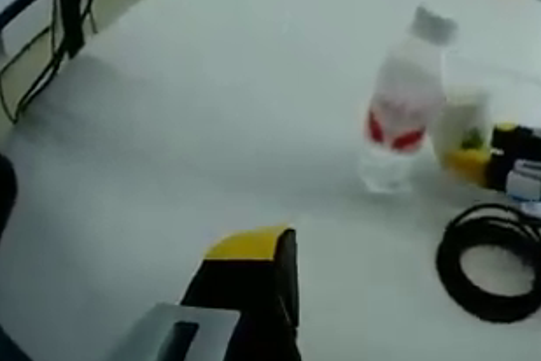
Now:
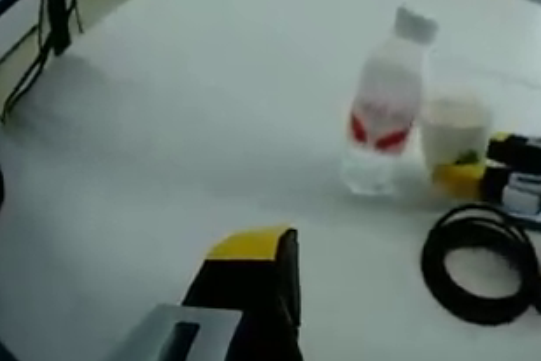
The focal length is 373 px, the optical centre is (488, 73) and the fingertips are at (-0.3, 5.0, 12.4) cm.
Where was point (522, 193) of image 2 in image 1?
[525, 178]
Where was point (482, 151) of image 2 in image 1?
[487, 140]
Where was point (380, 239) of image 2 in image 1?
[395, 237]
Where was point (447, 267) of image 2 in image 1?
[462, 265]
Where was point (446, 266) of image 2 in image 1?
[462, 264]
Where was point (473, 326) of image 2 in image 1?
[485, 324]
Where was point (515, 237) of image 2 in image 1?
[529, 235]
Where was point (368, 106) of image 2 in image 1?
[387, 104]
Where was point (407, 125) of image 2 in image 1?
[423, 124]
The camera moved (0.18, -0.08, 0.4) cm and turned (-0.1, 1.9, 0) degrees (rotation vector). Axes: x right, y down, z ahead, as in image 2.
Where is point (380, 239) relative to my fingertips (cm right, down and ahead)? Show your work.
Match in image 1: (395, 237)
Lens distortion: too large to triangulate
Depth by eye ≈ 27.9 cm
Right of the camera ≈ -9.0 cm
Down from the camera ≈ 13.8 cm
Offset = (right, down, depth) − fingertips = (-9.0, 13.8, 27.9) − (-0.3, 5.0, 12.4) = (-8.7, 8.8, 15.5) cm
Would the fingertips close on that exact spot? no
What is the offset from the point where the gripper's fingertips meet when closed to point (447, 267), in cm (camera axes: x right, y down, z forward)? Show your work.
Match in image 1: (462, 265)
Lens distortion: too large to triangulate
Depth by eye ≈ 28.3 cm
Right of the camera ≈ -3.5 cm
Down from the camera ≈ 16.4 cm
Offset = (right, down, depth) − fingertips = (-3.5, 16.4, 28.3) − (-0.3, 5.0, 12.4) = (-3.2, 11.4, 15.9) cm
Would the fingertips close on that exact spot? no
